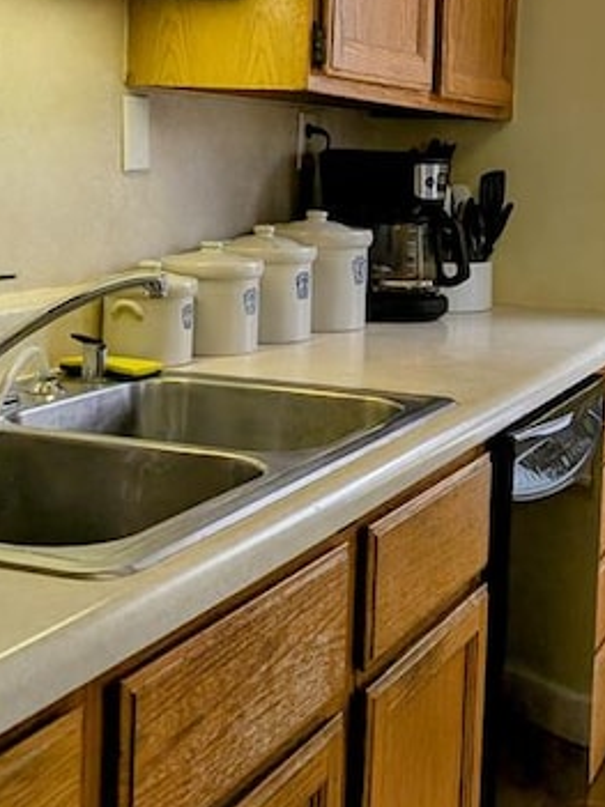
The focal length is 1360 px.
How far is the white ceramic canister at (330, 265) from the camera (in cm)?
242.0
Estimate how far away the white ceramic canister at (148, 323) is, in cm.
195.9
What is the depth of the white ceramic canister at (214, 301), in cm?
208.8
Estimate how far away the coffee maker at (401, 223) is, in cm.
263.3
